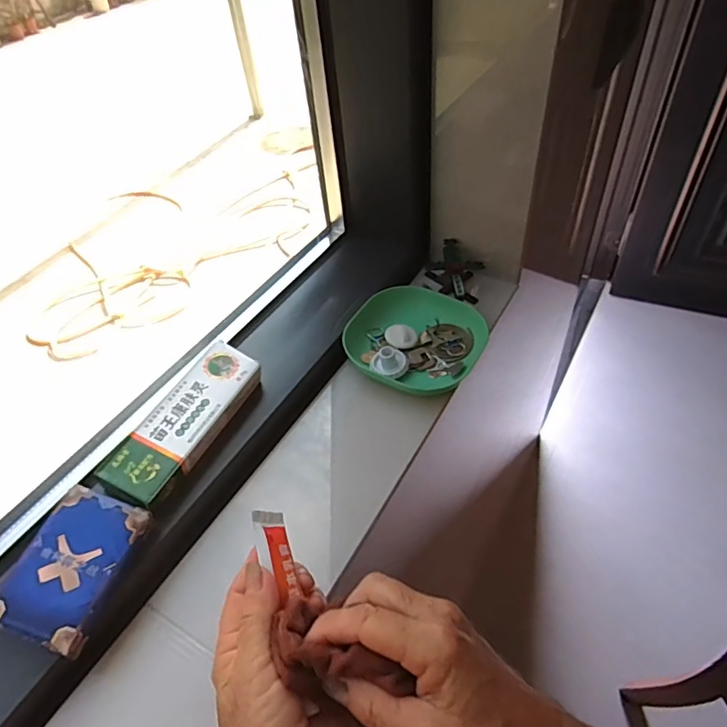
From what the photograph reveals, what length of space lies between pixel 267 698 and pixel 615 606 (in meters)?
1.367

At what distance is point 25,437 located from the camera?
2036mm

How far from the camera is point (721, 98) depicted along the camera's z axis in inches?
53.70

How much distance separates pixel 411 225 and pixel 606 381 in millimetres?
1342

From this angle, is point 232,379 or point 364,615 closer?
point 364,615

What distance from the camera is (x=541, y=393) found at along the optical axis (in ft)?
4.824

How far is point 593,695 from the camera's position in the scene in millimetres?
1332

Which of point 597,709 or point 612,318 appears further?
point 612,318

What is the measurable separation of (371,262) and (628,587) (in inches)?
47.45

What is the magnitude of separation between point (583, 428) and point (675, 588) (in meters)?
0.480

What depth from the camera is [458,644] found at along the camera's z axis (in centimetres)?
25.5

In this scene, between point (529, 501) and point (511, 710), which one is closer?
point (511, 710)

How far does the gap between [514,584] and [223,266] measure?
1.909m

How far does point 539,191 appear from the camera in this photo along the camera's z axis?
74.19 inches

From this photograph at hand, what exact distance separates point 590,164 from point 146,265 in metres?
2.040

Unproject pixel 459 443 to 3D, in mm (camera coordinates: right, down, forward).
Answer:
(288, 238, 1565)

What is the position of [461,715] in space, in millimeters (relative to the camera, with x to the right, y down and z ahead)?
(46, 166, 246)

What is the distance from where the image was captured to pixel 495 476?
1531 millimetres

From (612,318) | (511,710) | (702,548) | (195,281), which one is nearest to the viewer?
(511,710)

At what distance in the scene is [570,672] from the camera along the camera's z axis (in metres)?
1.370

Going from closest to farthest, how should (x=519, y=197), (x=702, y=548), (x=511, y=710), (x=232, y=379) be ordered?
(x=511, y=710) → (x=232, y=379) → (x=519, y=197) → (x=702, y=548)

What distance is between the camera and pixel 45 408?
2.129 m

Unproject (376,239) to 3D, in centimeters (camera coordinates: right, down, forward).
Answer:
(1.4, -13.5, 57.3)
